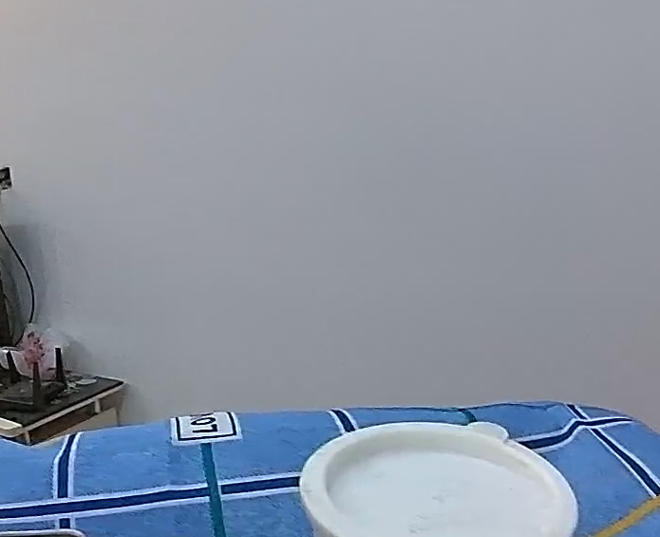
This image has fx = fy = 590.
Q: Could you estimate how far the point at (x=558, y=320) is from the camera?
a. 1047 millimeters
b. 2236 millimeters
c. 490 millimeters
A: a
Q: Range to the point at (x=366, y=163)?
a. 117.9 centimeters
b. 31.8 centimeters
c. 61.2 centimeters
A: a
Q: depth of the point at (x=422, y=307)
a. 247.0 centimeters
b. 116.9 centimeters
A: b
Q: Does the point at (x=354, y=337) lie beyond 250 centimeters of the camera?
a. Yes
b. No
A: b
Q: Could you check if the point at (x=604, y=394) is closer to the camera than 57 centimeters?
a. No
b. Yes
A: a
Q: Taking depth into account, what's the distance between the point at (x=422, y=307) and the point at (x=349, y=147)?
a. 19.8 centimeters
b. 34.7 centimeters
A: b
